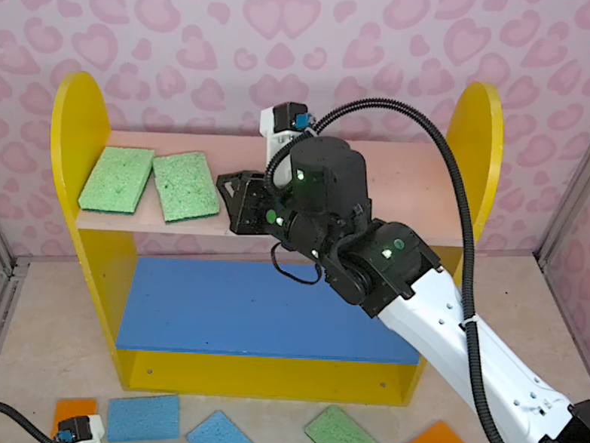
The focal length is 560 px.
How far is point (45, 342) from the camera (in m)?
1.101
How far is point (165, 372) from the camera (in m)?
1.036
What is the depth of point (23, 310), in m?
1.163
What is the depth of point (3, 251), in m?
1.220
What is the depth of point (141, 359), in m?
1.052
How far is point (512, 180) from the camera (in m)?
1.126
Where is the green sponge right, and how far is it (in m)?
(332, 429), 0.948 m
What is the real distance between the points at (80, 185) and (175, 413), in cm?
43.6
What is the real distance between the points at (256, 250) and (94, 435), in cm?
66.9
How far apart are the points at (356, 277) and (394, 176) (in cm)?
31.1
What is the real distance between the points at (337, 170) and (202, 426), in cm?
58.8
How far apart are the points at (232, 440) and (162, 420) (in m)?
0.126
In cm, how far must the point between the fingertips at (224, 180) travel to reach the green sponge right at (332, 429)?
46.9
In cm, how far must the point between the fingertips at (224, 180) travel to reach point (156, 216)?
9.8
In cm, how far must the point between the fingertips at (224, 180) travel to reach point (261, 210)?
11.1
